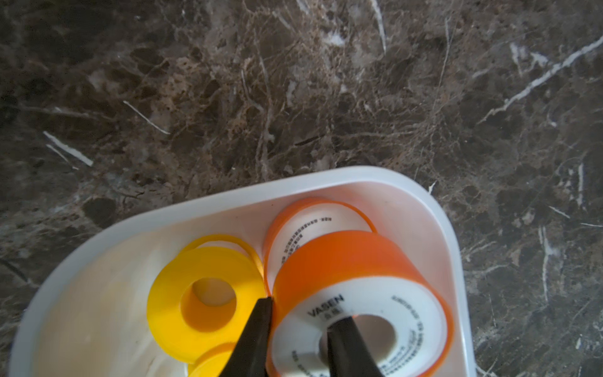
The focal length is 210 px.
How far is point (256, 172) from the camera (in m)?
0.138
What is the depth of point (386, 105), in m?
0.156
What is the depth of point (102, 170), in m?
0.119
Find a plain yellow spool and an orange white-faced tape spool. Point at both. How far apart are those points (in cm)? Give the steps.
Plain yellow spool: pixel (191, 327), depth ~ 10.8 cm
Orange white-faced tape spool: pixel (350, 274), depth ~ 6.8 cm
Difference in the image plane ~ 8.3 cm
Depth difference = 10.8 - 6.8 = 4.0 cm
Total distance = sqrt(difference in the image plane**2 + depth difference**2) = sqrt(8.3**2 + 4.0**2) = 9.2 cm
